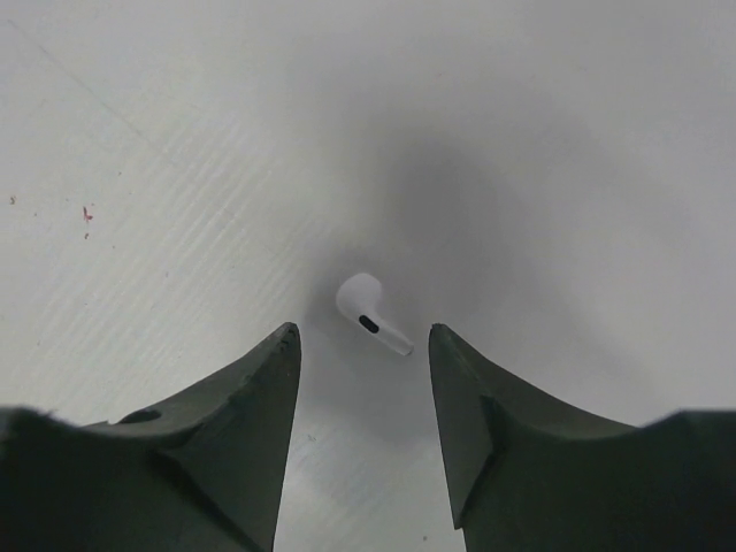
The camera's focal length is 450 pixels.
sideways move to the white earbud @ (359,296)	0.2 cm left
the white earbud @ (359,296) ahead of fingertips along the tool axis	1.4 cm
